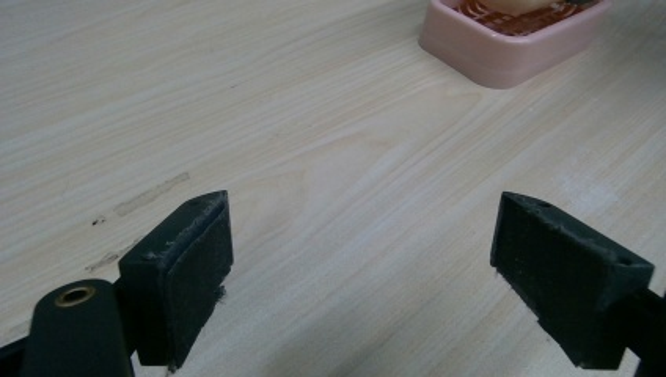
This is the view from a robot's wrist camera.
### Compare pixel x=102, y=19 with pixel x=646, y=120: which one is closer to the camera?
Pixel x=646, y=120, by the look of it.

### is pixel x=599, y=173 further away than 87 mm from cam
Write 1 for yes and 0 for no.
1

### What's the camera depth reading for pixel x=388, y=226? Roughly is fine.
171 mm or so.

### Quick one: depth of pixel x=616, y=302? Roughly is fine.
Approximately 67 mm.

